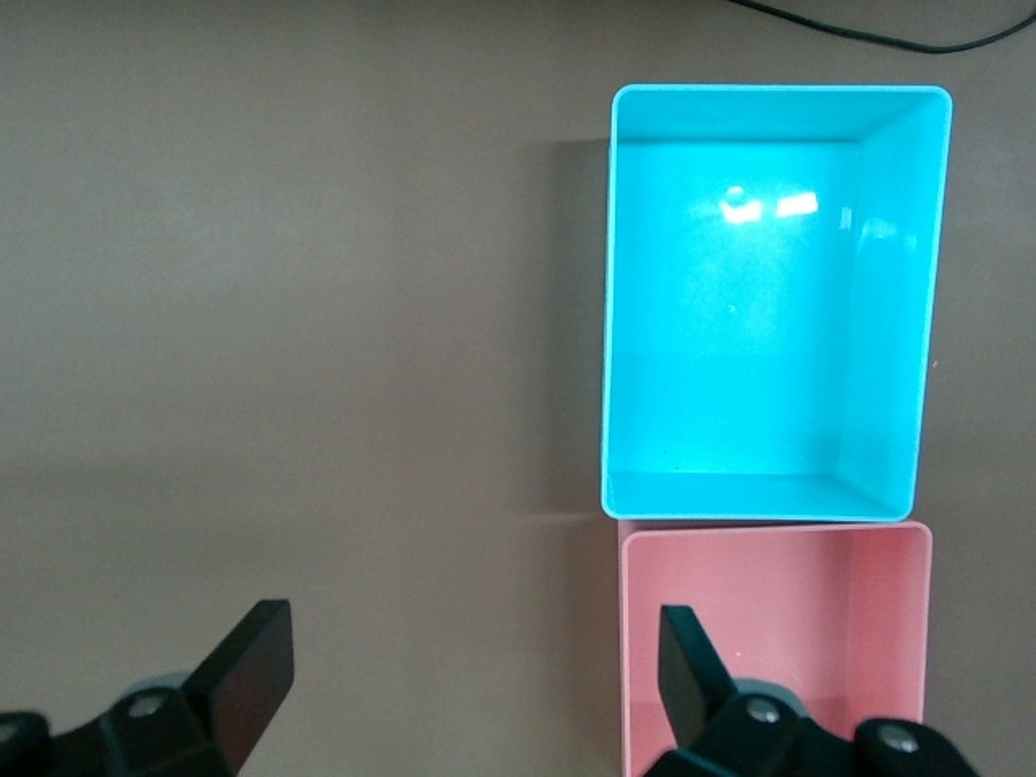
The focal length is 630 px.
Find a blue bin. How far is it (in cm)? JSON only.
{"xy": [774, 211], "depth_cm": 54.6}
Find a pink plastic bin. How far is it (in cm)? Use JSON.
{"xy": [815, 611], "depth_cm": 59.4}
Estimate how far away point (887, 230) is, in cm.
50.5
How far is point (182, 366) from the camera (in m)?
0.57
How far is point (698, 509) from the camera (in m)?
0.50
